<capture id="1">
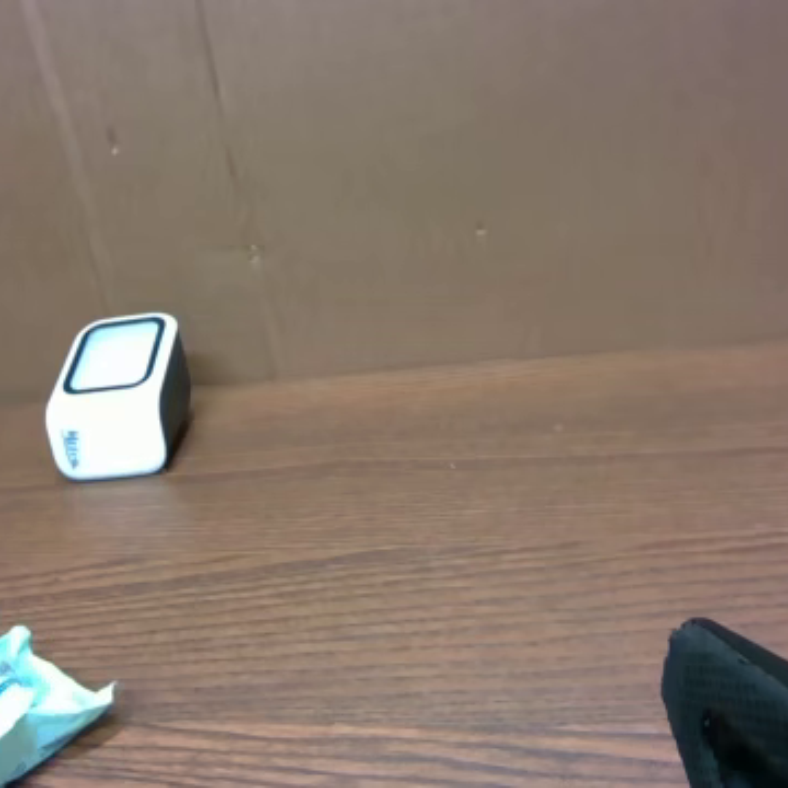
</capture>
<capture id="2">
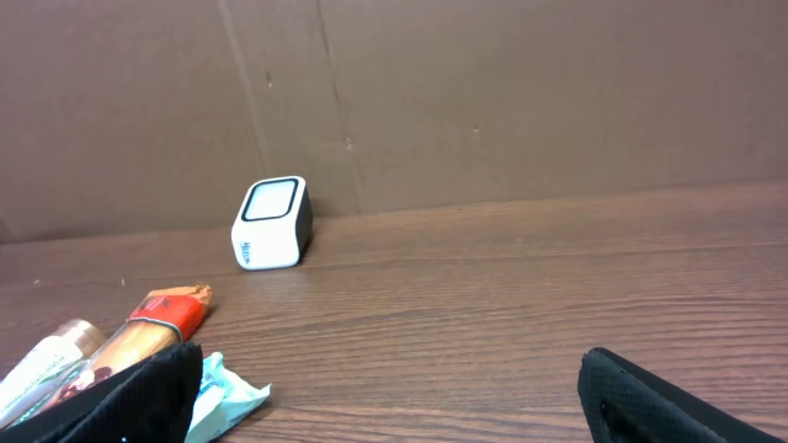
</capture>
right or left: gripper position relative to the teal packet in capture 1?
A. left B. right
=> B
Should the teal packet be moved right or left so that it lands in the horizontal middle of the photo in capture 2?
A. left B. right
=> B
